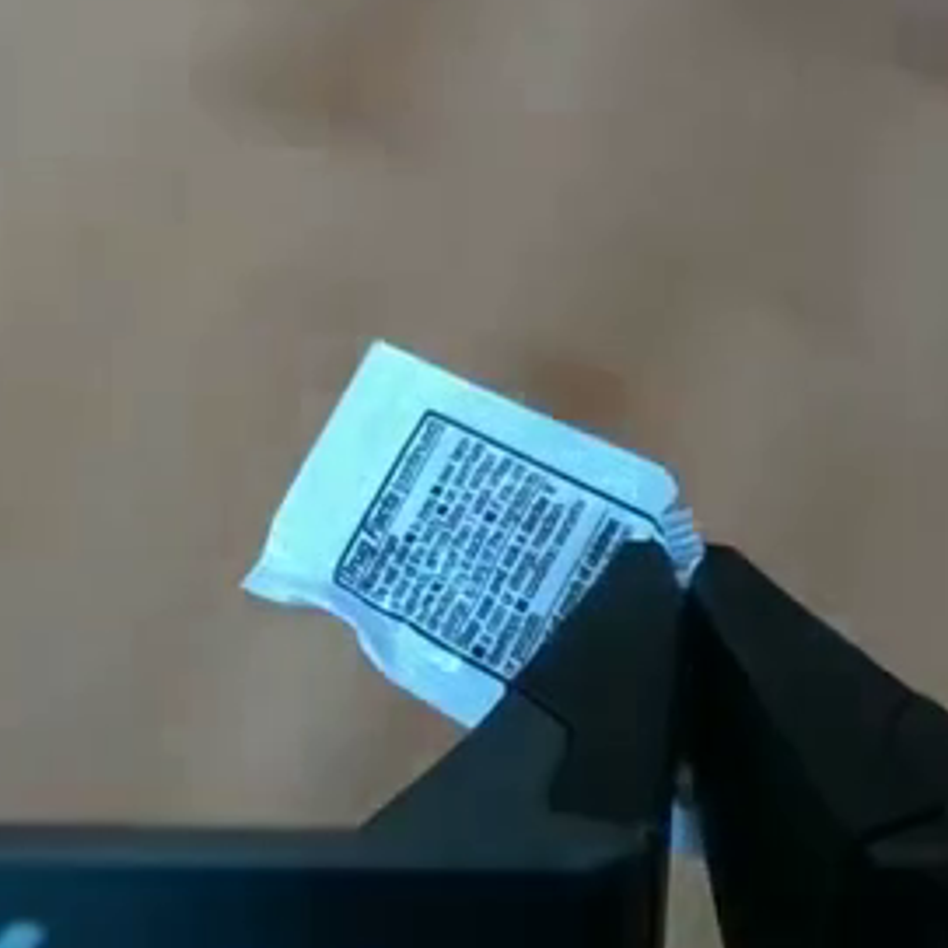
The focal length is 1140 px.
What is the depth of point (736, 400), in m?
0.26
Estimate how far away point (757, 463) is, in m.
0.25
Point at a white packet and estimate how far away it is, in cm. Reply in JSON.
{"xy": [460, 512], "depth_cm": 11.1}
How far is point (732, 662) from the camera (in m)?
0.08
